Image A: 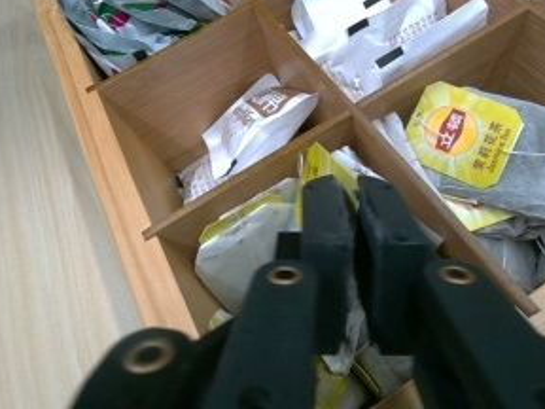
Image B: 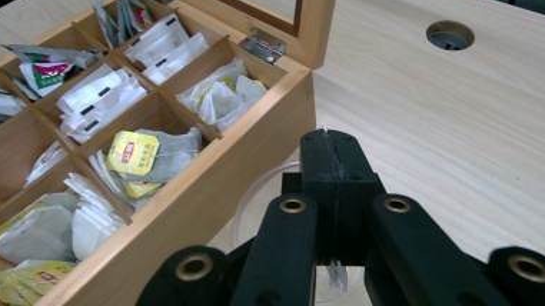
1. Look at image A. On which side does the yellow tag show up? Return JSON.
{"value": "right"}
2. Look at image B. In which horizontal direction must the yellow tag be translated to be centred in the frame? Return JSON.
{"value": "right"}
